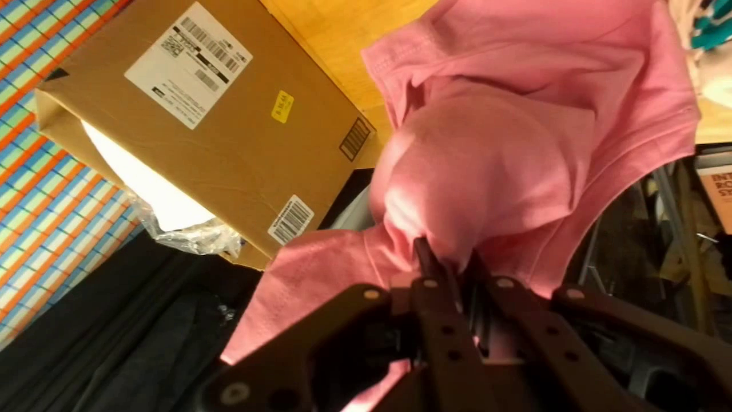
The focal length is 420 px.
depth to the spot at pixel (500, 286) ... 5.0 in
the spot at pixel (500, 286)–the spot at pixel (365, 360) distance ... 1.8 in
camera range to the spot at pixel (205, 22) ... 23.2 in
